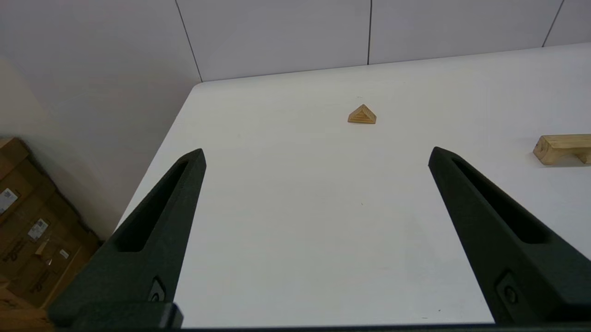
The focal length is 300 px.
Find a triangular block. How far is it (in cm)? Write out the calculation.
Location: (362, 115)
Edges: (351, 113), (375, 114)
Span in pixels = √((375 − 351)² + (114 − 113)²) = 24 px
Physical span ≈ 4.1 cm
Distance from the camera = focal length × physical span / span in pixels = 300 × 4.1 / 24 = 51.2 cm
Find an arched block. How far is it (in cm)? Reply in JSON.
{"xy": [561, 148], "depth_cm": 38.2}
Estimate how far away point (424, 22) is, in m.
0.646
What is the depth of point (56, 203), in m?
1.024
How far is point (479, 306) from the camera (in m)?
0.272
